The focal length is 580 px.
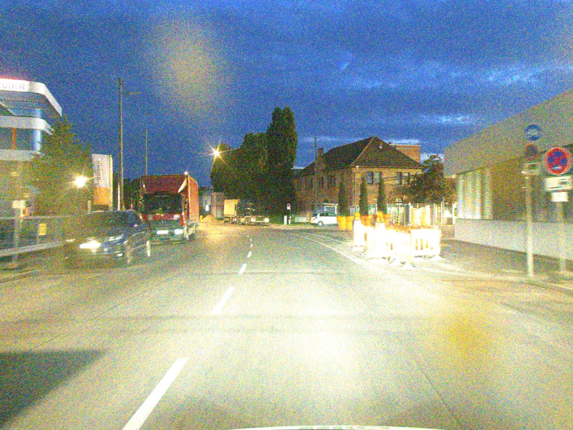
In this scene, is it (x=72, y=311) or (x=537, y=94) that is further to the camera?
(x=537, y=94)

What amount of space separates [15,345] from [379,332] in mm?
4560

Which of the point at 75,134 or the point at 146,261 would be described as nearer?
the point at 146,261

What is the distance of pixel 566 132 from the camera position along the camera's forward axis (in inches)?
702

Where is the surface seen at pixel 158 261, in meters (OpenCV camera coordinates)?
(-4.42, 1.54, 20.30)

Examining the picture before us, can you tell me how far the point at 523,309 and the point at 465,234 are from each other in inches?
820

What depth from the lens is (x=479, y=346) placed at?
6755 millimetres

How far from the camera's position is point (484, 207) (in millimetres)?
26650

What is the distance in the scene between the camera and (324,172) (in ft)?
257

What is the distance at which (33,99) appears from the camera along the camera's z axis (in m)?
72.6

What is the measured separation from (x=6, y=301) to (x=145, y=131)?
2300 inches

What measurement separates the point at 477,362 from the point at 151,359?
3524 mm

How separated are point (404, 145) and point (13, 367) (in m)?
76.1

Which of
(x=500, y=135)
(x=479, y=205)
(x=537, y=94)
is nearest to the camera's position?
(x=537, y=94)

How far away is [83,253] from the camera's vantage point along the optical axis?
58.0ft

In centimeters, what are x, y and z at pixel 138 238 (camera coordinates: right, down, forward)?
(-500, 76, 1979)

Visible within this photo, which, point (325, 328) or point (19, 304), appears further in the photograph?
point (19, 304)

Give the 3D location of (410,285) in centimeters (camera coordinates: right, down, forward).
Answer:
(274, 148, 1267)

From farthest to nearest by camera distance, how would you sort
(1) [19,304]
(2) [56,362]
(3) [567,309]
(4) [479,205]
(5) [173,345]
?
(4) [479,205] > (1) [19,304] > (3) [567,309] > (5) [173,345] > (2) [56,362]

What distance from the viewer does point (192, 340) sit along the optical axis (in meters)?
7.11

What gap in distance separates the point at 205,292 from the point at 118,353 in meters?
4.90

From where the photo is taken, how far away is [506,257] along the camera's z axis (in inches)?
768

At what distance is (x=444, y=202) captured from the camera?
224 ft
